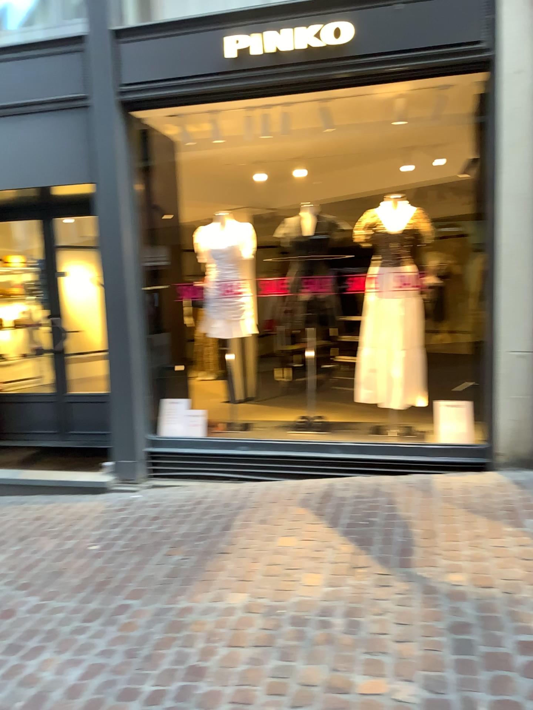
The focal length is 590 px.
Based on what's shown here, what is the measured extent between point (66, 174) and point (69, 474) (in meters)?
2.27

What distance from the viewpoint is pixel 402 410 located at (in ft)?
14.5

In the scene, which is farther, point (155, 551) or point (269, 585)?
point (155, 551)

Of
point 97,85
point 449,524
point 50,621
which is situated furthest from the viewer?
point 97,85

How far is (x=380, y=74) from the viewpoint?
12.5 ft

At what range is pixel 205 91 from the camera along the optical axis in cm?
405

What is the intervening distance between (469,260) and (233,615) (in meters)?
2.72

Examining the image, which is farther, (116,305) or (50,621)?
(116,305)

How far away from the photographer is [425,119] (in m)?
4.46

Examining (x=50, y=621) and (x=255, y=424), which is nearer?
(x=50, y=621)

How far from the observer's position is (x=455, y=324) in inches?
164

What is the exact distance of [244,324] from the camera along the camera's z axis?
460 centimetres

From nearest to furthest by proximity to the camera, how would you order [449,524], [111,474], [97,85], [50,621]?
[50,621]
[449,524]
[97,85]
[111,474]

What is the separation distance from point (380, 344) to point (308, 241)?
93 cm

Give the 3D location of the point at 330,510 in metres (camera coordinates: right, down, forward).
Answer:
(0.38, 0.96, 3.48)

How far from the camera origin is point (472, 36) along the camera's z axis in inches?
144

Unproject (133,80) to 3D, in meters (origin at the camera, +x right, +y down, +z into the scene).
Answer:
(-0.93, -1.87, 4.14)

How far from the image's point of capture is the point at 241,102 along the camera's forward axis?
13.5ft

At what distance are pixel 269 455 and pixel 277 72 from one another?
8.66ft

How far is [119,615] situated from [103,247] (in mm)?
2642

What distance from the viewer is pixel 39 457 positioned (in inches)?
187

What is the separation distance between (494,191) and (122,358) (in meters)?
2.82

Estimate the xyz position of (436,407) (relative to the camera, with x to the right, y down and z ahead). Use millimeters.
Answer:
(1237, 439, 4289)
